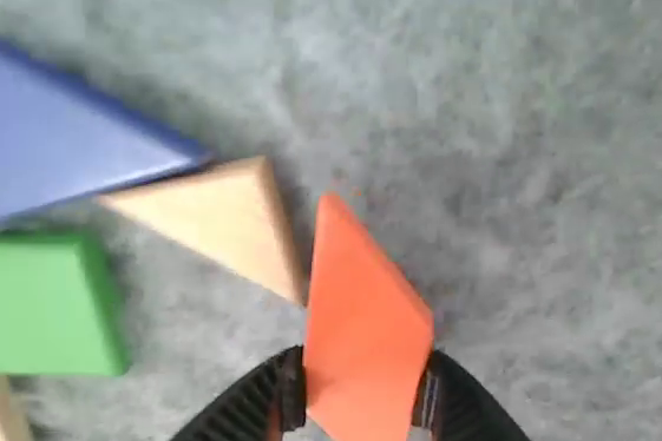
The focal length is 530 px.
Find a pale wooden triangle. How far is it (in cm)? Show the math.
Position in the image: (221, 222)
Edge pixels: (200, 254), (250, 158)
Span in pixels = √((250 − 200)² + (254 − 158)²) = 108 px
Actual span ≈ 2.4 cm
Depth = focal length × actual span ÷ span in pixels = 530 × 2.4 ÷ 108 = 11.8 cm
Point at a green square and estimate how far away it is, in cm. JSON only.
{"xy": [50, 304], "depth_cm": 12.4}
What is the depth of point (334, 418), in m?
0.121
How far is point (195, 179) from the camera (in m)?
0.110
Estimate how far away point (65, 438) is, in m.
0.153
